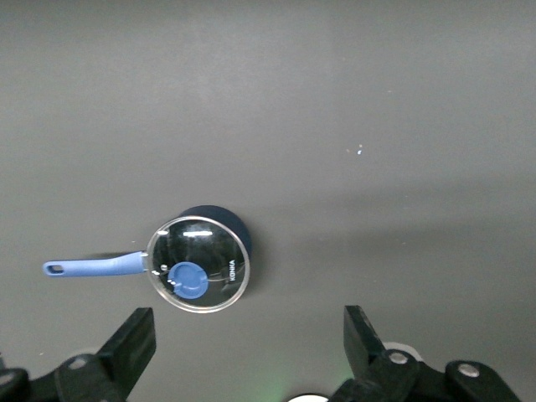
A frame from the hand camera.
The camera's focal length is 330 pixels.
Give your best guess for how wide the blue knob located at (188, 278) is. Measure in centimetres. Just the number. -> 6.0
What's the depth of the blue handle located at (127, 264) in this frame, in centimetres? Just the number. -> 54.6
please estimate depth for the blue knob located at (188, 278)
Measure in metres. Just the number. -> 0.476
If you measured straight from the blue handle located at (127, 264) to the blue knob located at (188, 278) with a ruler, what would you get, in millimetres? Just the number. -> 141
